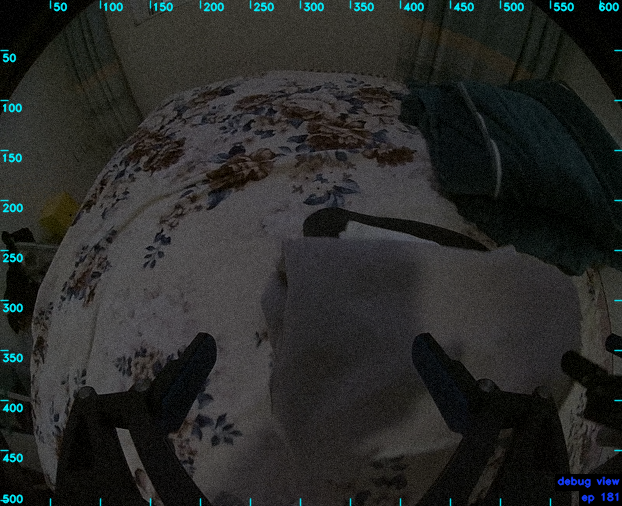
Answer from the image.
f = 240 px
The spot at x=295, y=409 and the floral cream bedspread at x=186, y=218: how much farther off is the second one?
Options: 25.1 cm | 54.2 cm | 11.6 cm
25.1 cm
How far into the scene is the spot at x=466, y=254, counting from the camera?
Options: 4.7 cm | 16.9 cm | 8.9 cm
16.9 cm
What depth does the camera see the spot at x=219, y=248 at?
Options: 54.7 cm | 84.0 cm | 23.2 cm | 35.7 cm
35.7 cm
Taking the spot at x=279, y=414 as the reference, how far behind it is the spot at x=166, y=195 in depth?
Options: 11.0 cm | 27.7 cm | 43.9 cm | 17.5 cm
27.7 cm
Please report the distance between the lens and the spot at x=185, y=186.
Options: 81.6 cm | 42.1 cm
42.1 cm
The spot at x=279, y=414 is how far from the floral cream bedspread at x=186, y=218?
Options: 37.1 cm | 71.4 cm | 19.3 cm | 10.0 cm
37.1 cm
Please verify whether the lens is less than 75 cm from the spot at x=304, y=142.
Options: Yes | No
Yes
